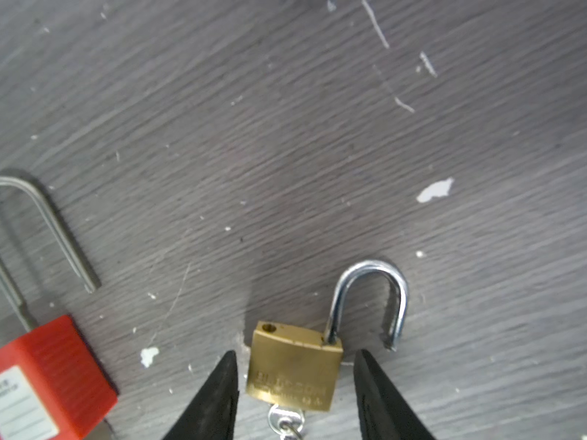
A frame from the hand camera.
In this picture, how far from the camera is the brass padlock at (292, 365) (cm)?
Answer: around 9.4 centimetres
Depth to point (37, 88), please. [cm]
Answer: around 9.9 centimetres
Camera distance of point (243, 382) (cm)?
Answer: around 10.9 centimetres
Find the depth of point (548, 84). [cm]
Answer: around 7.9 centimetres
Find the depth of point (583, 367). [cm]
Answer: around 9.1 centimetres
